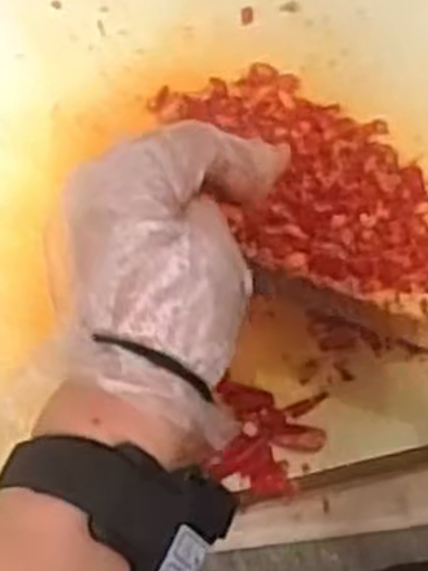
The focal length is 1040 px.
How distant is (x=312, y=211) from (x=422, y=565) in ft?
0.56

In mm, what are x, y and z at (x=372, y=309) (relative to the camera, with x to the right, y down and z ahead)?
(70, 11, 462)

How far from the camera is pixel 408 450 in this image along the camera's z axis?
0.48 m

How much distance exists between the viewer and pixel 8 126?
1.573 ft

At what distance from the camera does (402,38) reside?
18.96 inches

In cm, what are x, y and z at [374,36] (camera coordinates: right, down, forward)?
(7.2, -11.1, 48.1)

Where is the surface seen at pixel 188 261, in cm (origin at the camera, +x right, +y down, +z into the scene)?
(-0.9, -0.8, 36.5)

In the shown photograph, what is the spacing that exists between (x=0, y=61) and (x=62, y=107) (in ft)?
0.12

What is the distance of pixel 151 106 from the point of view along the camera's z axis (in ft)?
1.57

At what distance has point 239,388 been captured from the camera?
18.64 inches

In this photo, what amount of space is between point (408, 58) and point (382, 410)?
16.0cm

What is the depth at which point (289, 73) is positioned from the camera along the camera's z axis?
480 millimetres

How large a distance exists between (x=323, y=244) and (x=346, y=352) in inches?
2.02

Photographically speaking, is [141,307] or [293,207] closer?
[141,307]

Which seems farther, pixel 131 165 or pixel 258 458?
pixel 258 458

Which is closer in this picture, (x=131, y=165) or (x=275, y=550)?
(x=131, y=165)

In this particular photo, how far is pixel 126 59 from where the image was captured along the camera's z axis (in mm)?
481

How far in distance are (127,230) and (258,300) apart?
13.0 cm

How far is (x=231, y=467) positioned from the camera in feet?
1.56

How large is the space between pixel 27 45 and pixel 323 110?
0.14 meters

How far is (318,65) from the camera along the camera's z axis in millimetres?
481
